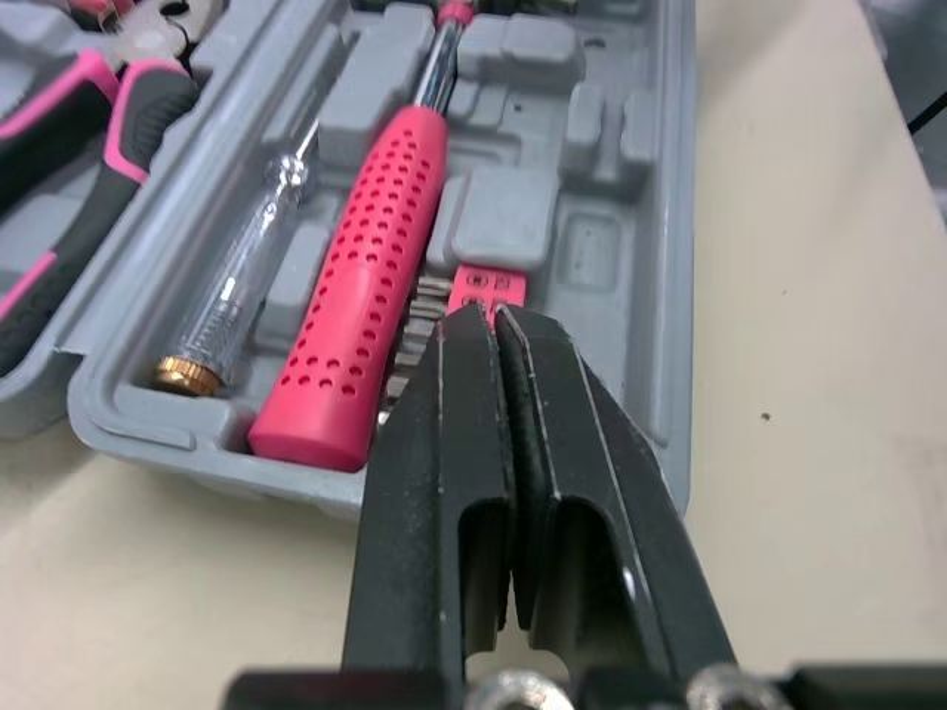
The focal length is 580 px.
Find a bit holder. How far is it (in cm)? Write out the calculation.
Location: (483, 283)
Opposite edges: (451, 290), (522, 304)
Apparent span = √((522 − 451)² + (304 − 290)²) = 72 px
Physical span ≈ 1.5 cm
Distance from the camera = focal length × physical span ÷ apparent span = 580 × 1.5 ÷ 72 = 12.1 cm
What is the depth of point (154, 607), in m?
0.11
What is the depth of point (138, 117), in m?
0.15
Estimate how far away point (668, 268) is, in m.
0.12
